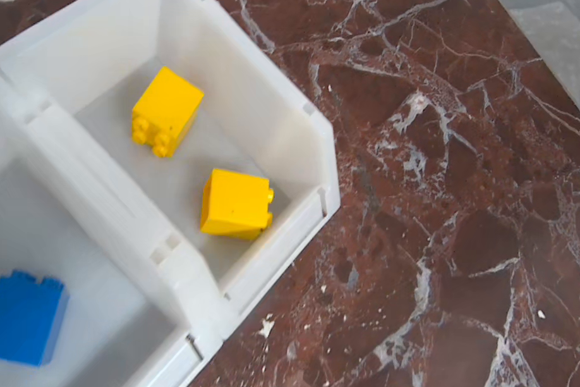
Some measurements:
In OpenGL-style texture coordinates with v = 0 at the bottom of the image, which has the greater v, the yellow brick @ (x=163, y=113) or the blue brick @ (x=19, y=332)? the yellow brick
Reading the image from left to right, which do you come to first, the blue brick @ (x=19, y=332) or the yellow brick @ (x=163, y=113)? the blue brick
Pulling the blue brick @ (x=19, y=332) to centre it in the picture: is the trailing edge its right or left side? left
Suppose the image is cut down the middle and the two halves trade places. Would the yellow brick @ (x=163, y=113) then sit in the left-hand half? no
